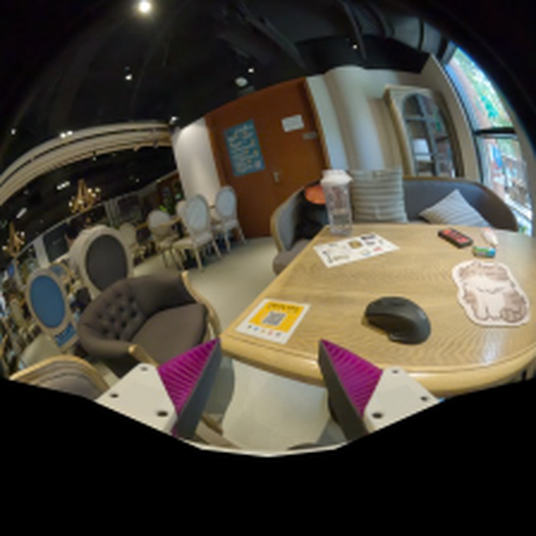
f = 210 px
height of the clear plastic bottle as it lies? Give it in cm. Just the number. 21.0
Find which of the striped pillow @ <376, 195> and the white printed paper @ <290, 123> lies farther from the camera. white printed paper
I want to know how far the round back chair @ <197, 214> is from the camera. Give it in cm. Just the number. 266.5
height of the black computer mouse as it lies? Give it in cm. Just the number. 4.0
